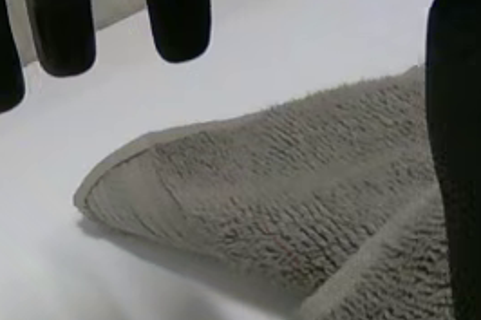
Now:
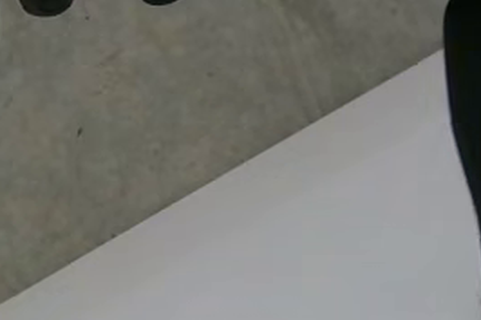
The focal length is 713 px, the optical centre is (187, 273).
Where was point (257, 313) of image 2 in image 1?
[212, 112]
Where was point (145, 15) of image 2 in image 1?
out of view
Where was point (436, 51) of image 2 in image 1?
out of view
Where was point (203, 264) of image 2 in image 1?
[145, 76]
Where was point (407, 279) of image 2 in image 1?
[371, 77]
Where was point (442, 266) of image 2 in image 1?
[406, 66]
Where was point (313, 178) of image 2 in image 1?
[260, 1]
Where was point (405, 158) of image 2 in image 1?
out of view
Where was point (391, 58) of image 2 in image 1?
out of view
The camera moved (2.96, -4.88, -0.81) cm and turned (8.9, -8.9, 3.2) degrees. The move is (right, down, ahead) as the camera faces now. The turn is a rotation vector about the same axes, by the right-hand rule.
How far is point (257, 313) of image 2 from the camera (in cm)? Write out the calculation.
Match in image 1: (212, 112)
Lens distortion: small
Without the rotation = (212, 112) rotated by (-8.9, 8.9, -3.2) degrees = (317, 220)
Parallax in y = 220 - 313 = -93 px
Pixels from centre = 220 - 273 = -53 px
Depth = (focal length * move down - pixels from centre * move ahead) / parallax = (713 * (-4.88) - (-53) * (-0.81)) / (-93) = (-3479.44 - 42.93) / (-93) = -3522.37 / (-93) = 37.9 cm
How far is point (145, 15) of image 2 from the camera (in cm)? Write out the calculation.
Match in image 1: out of view, so can't triangulate
Depth by eye ~ 61.9 cm
